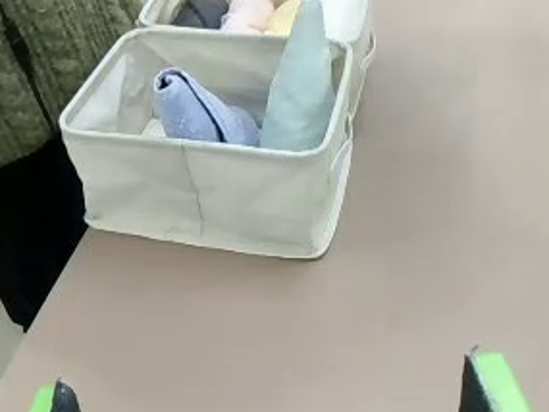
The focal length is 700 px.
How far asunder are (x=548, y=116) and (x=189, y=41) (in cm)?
54.3

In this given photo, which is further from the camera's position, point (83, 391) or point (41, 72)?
point (41, 72)

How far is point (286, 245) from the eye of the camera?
28.51 inches

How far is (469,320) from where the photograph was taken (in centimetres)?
70.0

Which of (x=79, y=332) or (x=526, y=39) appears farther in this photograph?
(x=526, y=39)

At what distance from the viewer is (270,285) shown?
0.709 m

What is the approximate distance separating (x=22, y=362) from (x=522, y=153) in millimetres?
681

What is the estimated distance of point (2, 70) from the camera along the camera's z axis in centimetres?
68.7

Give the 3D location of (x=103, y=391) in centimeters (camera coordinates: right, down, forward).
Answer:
(-15.1, 16.7, 59.7)

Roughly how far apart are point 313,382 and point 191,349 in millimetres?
117

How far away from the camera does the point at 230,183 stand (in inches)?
26.66

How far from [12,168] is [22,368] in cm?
27.9

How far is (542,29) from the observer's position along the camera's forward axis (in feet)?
3.919

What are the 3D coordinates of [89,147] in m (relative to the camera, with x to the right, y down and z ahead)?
(-0.182, -0.058, 0.673)

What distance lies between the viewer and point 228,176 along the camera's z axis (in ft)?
2.196

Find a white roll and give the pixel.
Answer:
(343, 8)

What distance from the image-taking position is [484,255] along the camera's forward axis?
771mm
